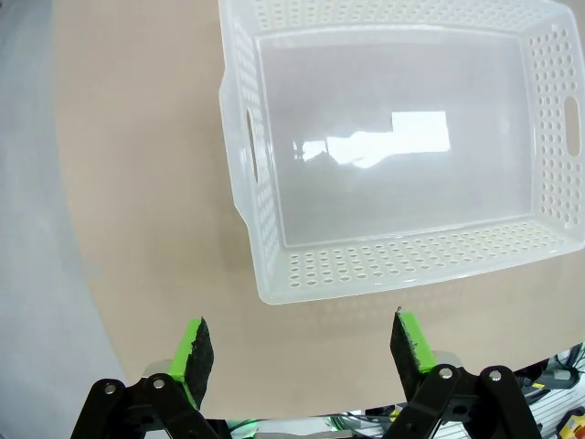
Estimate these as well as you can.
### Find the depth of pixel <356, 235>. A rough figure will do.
0.29 meters.

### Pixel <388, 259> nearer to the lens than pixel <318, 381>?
Yes.

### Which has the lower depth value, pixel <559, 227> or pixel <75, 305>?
Pixel <559, 227>.

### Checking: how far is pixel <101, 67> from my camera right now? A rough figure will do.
0.25 meters.

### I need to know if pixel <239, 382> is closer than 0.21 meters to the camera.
No.

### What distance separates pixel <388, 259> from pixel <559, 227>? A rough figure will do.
0.18 meters.

